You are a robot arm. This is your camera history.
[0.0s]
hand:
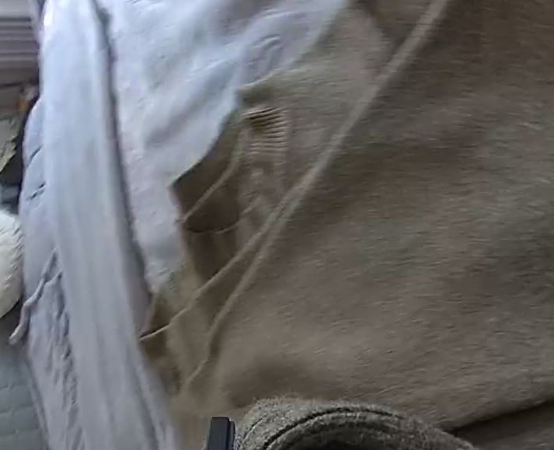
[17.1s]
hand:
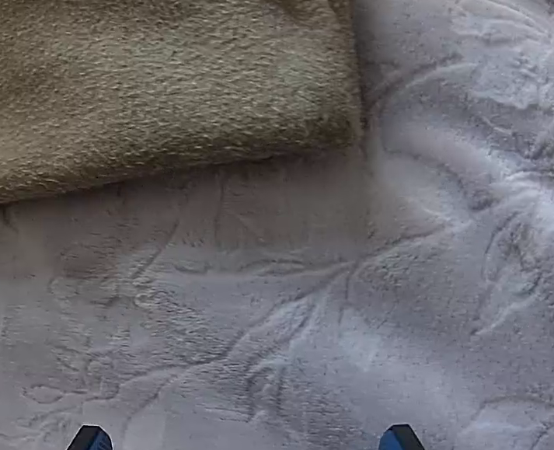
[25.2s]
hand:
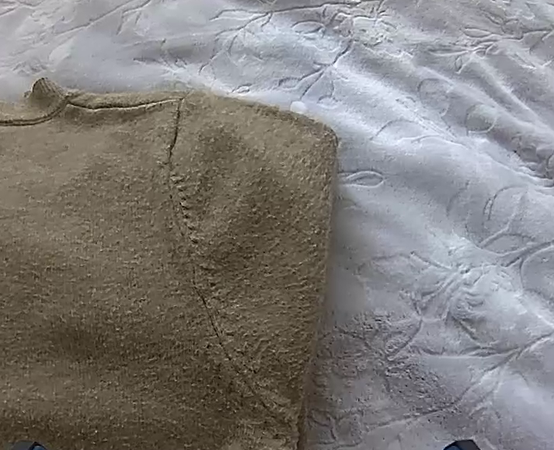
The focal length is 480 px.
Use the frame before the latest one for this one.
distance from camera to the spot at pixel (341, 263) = 126 mm
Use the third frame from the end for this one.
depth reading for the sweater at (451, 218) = 168 mm
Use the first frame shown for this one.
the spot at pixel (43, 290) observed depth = 1050 mm
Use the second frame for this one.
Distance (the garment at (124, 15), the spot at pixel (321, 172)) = 81 mm
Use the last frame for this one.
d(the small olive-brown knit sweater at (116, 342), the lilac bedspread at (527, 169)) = 242 mm
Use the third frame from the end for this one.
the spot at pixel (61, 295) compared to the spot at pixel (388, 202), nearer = the spot at pixel (388, 202)
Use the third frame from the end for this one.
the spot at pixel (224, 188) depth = 313 mm
